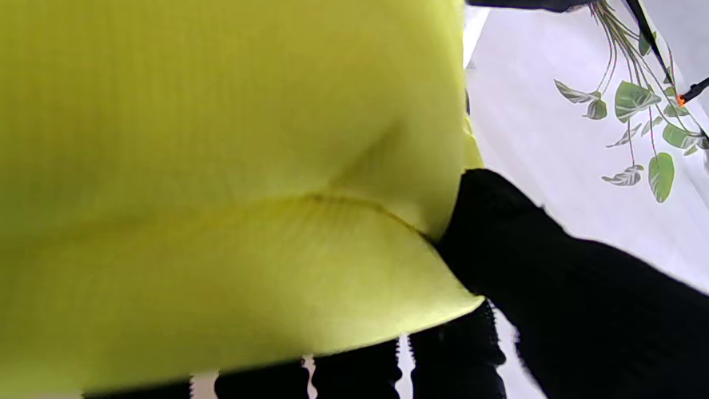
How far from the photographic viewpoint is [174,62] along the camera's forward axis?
2.35 inches

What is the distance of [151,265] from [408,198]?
0.042 metres

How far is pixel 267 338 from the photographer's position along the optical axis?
0.070 m

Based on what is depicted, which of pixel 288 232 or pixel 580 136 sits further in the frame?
pixel 580 136

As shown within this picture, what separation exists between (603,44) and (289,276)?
1002mm

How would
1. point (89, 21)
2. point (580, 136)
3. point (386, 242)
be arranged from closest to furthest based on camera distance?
point (89, 21)
point (386, 242)
point (580, 136)

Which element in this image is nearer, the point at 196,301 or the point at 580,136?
the point at 196,301

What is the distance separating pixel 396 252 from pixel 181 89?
0.042 m

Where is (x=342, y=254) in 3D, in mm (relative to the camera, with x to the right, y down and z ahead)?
(-2, 9, 73)

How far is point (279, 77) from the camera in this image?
0.215ft

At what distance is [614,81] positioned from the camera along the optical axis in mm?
846

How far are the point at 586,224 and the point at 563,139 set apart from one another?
15.9cm

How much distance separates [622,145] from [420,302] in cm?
89.6

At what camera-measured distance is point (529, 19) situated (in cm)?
82.7

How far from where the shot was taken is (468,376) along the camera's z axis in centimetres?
9.8

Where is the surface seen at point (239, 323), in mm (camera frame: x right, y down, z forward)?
(-17, 19, 68)

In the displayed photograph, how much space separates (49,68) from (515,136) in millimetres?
725

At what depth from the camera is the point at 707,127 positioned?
884 mm

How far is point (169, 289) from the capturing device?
64 mm

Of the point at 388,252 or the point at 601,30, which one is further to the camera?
the point at 601,30

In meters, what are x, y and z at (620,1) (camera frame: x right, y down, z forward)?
(0.554, -0.410, 0.875)

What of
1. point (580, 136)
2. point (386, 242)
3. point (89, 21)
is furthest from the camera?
point (580, 136)

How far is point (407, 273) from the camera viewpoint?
78 mm
